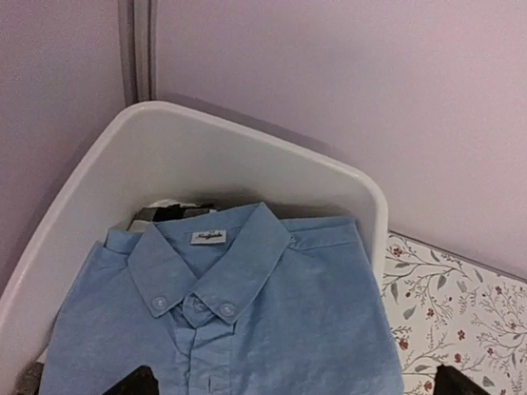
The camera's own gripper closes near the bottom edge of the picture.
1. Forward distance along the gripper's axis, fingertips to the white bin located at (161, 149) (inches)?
10.2 in
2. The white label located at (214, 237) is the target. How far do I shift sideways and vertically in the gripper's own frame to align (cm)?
Left by 7.6 cm; down by 5.2 cm
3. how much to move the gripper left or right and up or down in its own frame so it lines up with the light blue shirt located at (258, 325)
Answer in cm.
Left by 2.9 cm; down by 8.6 cm
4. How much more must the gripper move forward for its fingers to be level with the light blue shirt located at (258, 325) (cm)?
12.0 cm
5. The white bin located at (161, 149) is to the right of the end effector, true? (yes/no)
No
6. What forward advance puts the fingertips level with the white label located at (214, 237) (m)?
0.200 m
